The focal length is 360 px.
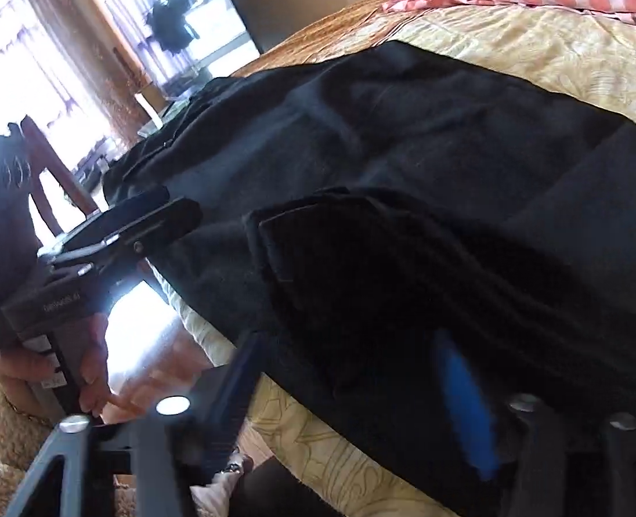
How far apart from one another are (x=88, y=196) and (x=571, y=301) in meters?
0.81

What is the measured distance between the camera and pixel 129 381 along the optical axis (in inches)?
45.07

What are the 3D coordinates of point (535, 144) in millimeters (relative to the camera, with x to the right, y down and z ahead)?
(116, -61, 160)

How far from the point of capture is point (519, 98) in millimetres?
180

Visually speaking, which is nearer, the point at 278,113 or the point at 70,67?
the point at 278,113

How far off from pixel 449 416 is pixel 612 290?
7.4cm

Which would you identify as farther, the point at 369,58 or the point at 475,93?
the point at 369,58

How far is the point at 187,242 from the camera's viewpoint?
235 mm

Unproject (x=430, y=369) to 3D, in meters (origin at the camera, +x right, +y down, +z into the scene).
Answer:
(0.039, 0.039, 0.117)

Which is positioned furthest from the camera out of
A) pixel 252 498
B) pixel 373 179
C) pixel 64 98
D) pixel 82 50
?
pixel 64 98

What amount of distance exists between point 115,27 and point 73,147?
1509 mm

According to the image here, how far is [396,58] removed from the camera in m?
0.26

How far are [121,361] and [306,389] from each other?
1.38m

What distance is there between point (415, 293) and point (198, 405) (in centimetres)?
8.1

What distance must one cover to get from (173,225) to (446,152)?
6.05 inches

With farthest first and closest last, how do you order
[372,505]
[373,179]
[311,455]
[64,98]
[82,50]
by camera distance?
[64,98] → [82,50] → [373,179] → [311,455] → [372,505]

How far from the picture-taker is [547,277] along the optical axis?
11.2 centimetres

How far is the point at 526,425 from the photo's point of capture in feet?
0.20

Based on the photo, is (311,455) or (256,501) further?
(256,501)

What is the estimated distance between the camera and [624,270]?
0.314 feet

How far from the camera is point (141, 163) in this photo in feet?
1.13

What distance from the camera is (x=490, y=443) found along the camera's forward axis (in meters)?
0.06

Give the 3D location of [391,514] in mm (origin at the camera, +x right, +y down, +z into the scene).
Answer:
(24, 91, 101)
